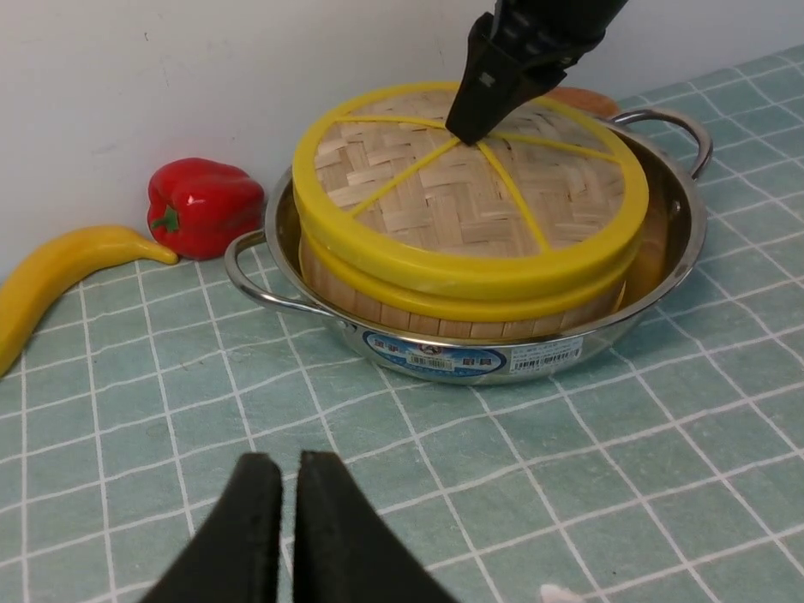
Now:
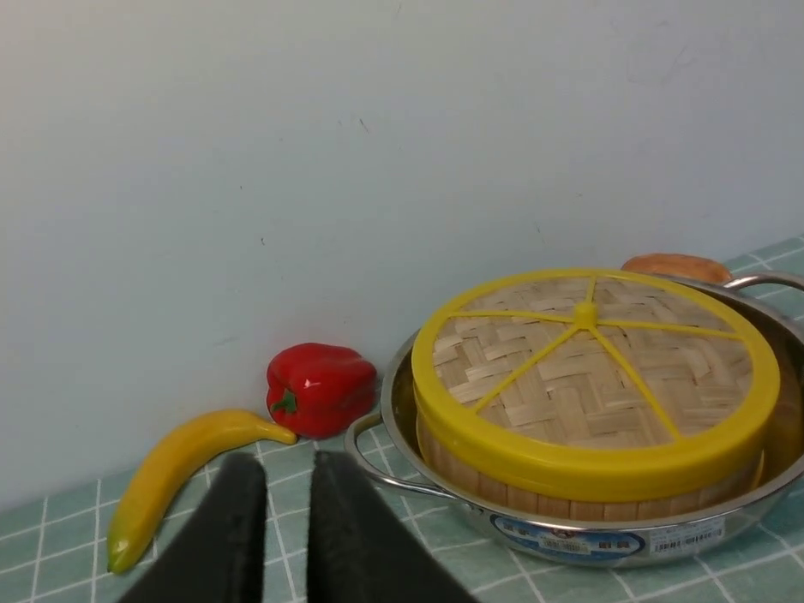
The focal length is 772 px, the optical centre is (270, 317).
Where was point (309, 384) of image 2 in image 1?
[192, 201]
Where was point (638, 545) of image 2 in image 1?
[499, 362]
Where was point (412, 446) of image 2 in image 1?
[293, 265]
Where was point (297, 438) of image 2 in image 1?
[177, 259]
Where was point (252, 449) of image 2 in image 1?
[131, 268]
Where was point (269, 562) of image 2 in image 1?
[142, 377]
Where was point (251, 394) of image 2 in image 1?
[130, 210]
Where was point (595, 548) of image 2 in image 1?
[459, 365]
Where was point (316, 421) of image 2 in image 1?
[199, 241]
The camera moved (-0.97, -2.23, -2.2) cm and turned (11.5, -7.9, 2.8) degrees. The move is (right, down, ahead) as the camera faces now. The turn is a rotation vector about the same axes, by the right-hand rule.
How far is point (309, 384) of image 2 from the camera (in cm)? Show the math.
Same point in image 1: (192, 201)
Lens distortion: small
Without the rotation = (192, 201) rotated by (-11.5, 7.9, -2.8) degrees = (298, 358)
Parallax in y = 358 − 384 = -26 px
Pixels from centre = 358 − 317 = 41 px
Depth = (focal length × move down − pixels from centre × move ahead) ÷ parallax = (772 × (-2.23) − 41 × (-2.2)) ÷ (-26) = (-1721.56 − (-90.2)) ÷ (-26) = -1631.36 ÷ (-26) = 62.7 cm
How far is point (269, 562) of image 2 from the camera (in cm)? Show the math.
Same point in image 1: (142, 377)
Lens distortion: small
Without the rotation = (142, 377) rotated by (-11.5, 7.9, -2.8) degrees = (254, 540)
Parallax in y = 540 − 562 = -22 px
Pixels from centre = 540 − 317 = 223 px
Depth = (focal length × move down − pixels from centre × move ahead) ÷ parallax = (772 × (-2.23) − 223 × (-2.2)) ÷ (-22) = (-1721.56 − (-490.6)) ÷ (-22) = -1230.96 ÷ (-22) = 56.0 cm
